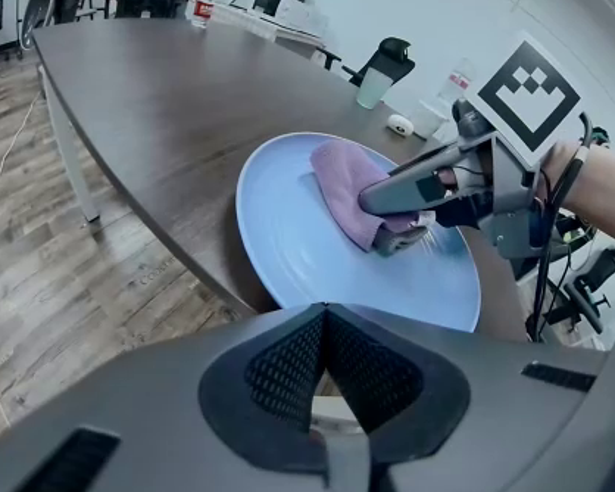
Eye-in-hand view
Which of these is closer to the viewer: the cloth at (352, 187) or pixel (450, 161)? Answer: Pixel (450, 161)
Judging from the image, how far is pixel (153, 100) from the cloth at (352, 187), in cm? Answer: 27.3 centimetres
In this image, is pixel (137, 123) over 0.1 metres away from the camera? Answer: Yes
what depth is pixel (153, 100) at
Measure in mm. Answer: 216 millimetres
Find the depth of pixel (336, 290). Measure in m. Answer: 0.174 metres
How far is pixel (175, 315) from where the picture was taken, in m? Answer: 0.831 metres
